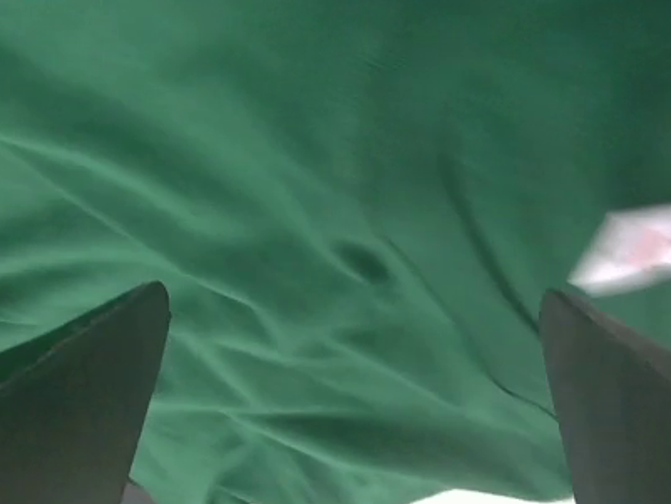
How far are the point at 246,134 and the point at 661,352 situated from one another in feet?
0.424

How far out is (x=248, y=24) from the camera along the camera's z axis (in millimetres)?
167

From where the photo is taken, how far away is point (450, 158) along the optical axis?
0.173m

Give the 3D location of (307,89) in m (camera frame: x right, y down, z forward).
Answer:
(-0.008, -0.043, 0.173)

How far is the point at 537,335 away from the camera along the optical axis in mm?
199

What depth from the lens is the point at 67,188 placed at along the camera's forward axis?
0.234 metres

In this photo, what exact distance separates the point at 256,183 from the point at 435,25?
0.258ft

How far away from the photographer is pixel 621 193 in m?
0.161

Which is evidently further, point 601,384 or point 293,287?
point 293,287

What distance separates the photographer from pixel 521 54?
0.146 meters

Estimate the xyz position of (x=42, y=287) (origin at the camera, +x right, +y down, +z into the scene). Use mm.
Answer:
(-126, 15, 286)

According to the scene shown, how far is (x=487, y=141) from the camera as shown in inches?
6.51

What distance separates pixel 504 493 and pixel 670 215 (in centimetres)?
14.4

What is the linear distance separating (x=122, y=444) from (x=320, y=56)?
10.2 centimetres

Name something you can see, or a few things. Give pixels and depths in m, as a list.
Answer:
- green shirt (325, 87): 0.170 m

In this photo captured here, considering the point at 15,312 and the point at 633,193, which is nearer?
the point at 633,193

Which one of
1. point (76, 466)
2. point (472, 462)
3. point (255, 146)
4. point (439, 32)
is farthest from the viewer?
point (472, 462)

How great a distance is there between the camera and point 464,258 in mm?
191
